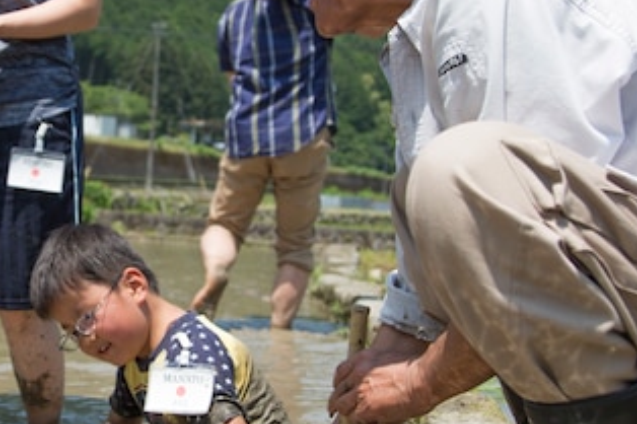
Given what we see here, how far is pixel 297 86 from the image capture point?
21.8 feet

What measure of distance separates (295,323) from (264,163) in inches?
58.0

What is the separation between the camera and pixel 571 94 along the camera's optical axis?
1946mm

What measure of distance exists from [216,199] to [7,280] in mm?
2989

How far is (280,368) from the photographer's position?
5590 millimetres

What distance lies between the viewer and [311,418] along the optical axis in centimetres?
442

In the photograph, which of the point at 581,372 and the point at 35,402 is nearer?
the point at 581,372

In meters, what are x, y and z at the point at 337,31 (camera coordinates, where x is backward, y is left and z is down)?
(-2.36, -0.04, -0.34)

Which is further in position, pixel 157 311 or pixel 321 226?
pixel 321 226

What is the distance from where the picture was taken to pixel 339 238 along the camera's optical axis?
21.9 m

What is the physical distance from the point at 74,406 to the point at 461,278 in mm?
3015

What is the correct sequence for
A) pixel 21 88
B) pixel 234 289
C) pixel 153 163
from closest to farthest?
pixel 21 88 < pixel 234 289 < pixel 153 163

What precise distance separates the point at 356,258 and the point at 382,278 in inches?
187

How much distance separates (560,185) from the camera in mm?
1880

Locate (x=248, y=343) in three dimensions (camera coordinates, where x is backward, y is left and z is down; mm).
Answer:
(-6259, 356, 669)

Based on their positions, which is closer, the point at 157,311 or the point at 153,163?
the point at 157,311

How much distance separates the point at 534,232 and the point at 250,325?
5.58 meters

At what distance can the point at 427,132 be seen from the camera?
2179 millimetres

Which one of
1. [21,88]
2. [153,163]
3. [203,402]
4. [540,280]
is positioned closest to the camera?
[540,280]

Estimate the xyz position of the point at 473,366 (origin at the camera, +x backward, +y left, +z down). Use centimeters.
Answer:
(-202, -25, 25)

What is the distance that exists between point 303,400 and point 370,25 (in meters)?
2.72

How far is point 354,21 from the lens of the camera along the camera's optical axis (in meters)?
2.30

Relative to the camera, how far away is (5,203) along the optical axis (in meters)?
3.98
